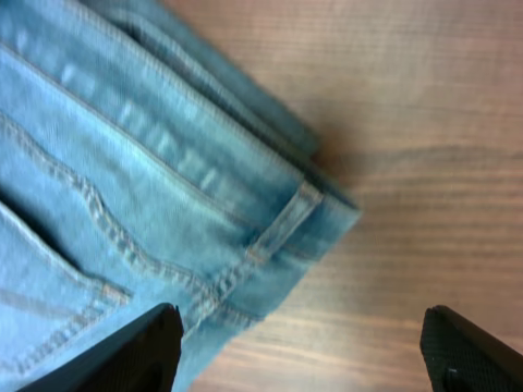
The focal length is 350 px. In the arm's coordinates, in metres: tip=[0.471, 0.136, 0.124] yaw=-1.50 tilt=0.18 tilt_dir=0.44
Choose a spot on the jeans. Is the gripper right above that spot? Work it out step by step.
Jeans: at (145, 196)
Going straight down, the gripper lands at: (315, 197)
Offset right in the image ≈ -0.105 m
Offset up in the image ≈ 0.000 m
Image right, in the arm's axes = (cos(yaw), sin(yaw)) = (cos(-1.50), sin(-1.50)) = (0.071, -0.997)
Image up, in the arm's axes = (-sin(yaw), cos(yaw)) = (0.997, 0.071)
Move = offset right * image right + offset up * image up = -0.105 * (0.071, -0.997) + 0.000 * (0.997, 0.071) = (-0.007, 0.105) m
Goal = tip + move = (0.471, 0.136) + (-0.007, 0.105) = (0.464, 0.241) m
Distance to move = sqrt((-0.007)^2 + 0.105^2) = 0.105 m
Lined up (within 0.02 m)? 0.105 >= 0.02, so no
